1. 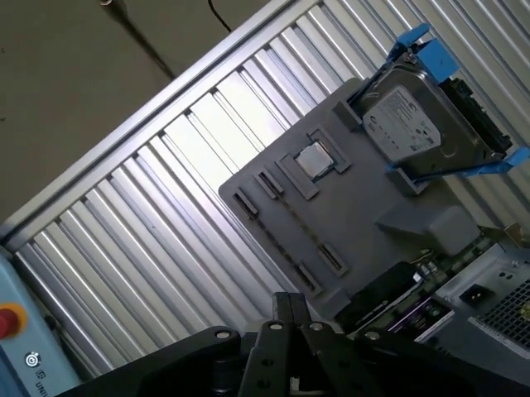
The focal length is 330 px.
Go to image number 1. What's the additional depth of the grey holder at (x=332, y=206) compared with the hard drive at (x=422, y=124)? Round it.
My estimate is 0.11 m.

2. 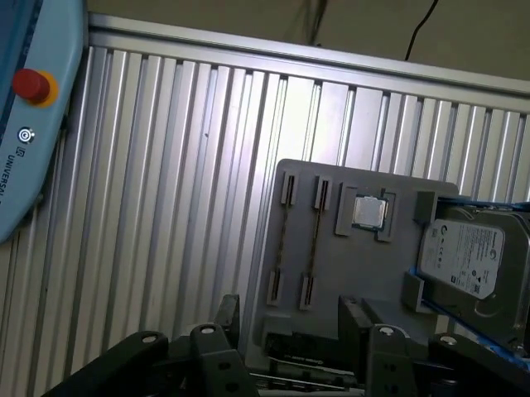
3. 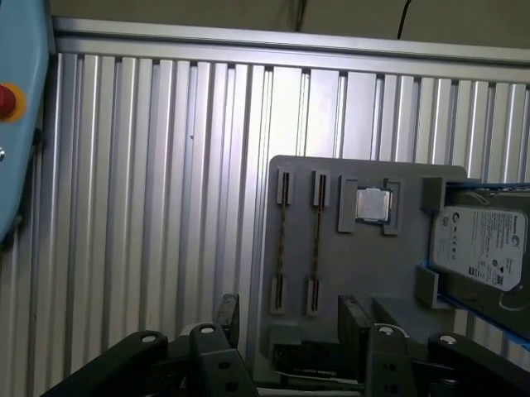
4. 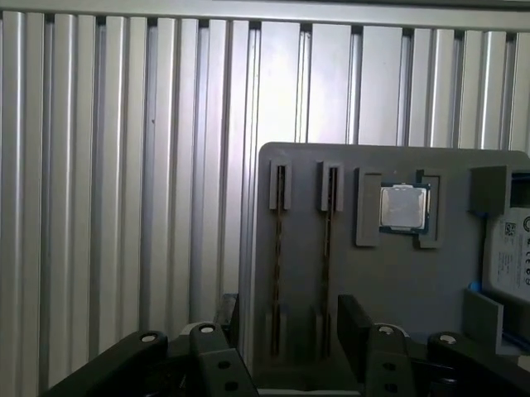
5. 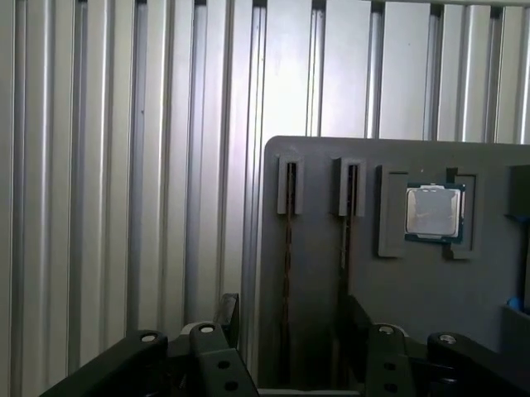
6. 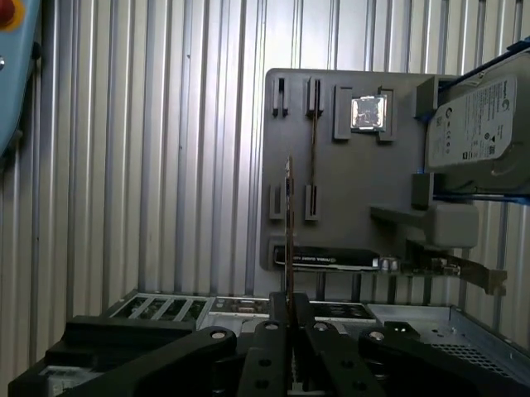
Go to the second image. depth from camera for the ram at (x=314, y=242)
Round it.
Estimated at 0.36 m.

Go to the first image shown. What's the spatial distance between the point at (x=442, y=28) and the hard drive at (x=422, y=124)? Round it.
Around 0.19 m.

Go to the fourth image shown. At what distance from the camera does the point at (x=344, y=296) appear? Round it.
That's 0.14 m.

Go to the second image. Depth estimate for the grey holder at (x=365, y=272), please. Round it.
Roughly 0.37 m.

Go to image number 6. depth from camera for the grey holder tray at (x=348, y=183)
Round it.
Roughly 0.35 m from the viewpoint.

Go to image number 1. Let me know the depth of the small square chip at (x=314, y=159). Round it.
Estimated at 0.36 m.

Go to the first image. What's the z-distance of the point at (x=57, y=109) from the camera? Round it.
Looks like 1.07 m.

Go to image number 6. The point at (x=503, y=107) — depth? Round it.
About 0.24 m from the camera.

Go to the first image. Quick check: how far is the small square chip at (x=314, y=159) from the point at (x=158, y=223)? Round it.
My estimate is 0.19 m.

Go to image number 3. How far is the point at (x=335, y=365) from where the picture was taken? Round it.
I'd say 0.28 m.

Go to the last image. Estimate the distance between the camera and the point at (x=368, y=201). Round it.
Looks like 0.35 m.

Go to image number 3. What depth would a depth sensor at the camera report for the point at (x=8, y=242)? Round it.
Its depth is about 0.35 m.

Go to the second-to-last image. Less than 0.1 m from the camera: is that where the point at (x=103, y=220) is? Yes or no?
No.

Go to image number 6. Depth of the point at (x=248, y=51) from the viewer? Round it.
0.35 m.

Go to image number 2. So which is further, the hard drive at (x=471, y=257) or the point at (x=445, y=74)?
The point at (x=445, y=74) is the farther one.

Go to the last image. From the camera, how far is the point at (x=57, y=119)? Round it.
Close to 0.35 m.

